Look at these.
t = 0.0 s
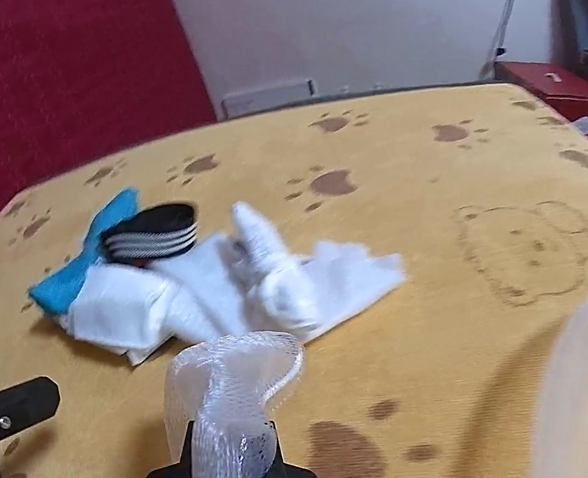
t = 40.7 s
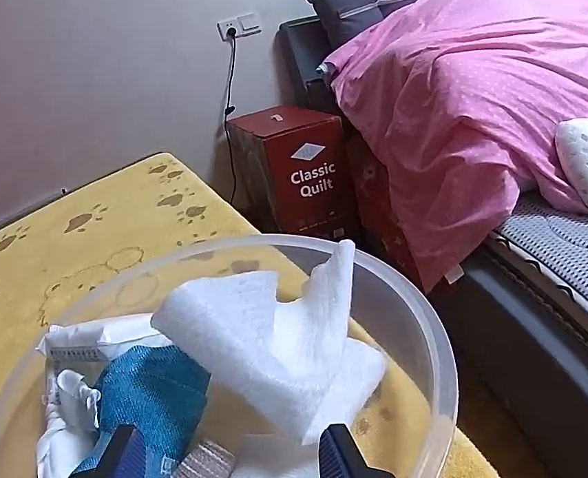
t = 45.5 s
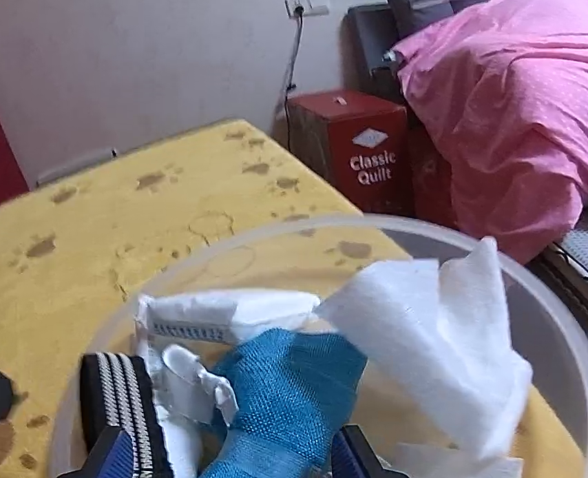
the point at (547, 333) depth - 6.4 inches.
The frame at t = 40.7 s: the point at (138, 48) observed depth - 62.0 inches.
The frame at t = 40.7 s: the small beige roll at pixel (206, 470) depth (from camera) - 5.3 inches.
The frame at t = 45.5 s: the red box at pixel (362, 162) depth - 54.0 inches.
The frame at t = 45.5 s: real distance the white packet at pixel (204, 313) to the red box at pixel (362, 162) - 50.1 inches.
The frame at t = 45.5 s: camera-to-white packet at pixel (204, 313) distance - 6.2 inches.
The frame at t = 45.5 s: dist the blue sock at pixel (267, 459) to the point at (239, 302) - 2.3 inches.
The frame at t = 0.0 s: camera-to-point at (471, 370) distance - 7.1 inches.
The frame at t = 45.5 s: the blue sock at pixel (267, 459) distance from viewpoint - 4.6 inches.
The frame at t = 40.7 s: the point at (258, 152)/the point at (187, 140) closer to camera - The point at (258, 152).
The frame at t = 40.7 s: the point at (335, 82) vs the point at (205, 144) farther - The point at (205, 144).
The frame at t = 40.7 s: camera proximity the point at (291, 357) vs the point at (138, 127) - The point at (291, 357).
